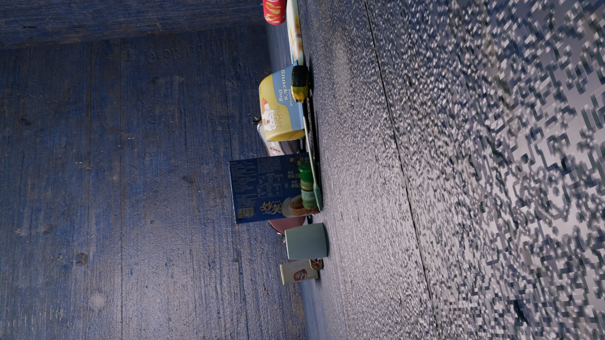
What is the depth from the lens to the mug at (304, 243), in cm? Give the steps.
Edge pixels: (285, 240), (327, 240)
Real span parallel to the image plane: about 9.9 cm
Apparent span = 327 - 285 = 42 px
Focal length: about 430 px
Depth = focal length * real span / apparent span = 430 * 9.9 / 42 = 101.4 cm
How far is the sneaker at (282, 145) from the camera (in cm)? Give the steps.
Edge pixels: (257, 129), (299, 151)
Real span parallel to the image plane: about 14.0 cm
Apparent span = sqrt((299 - 257)^2 + (151 - 129)^2) = 47 px
Depth = focal length * real span / apparent span = 430 * 14.0 / 47 = 128.1 cm
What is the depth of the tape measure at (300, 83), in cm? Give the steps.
Edge pixels: (300, 65), (300, 102)
Real span parallel to the image plane: about 7.7 cm
Apparent span = 102 - 65 = 37 px
Depth = focal length * real span / apparent span = 430 * 7.7 / 37 = 89.5 cm
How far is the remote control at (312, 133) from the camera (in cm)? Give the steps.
Edge pixels: (308, 97), (315, 162)
Real span parallel to the image plane: about 14.2 cm
Apparent span = sqrt((315 - 308)^2 + (162 - 97)^2) = 65 px
Depth = focal length * real span / apparent span = 430 * 14.2 / 65 = 93.9 cm
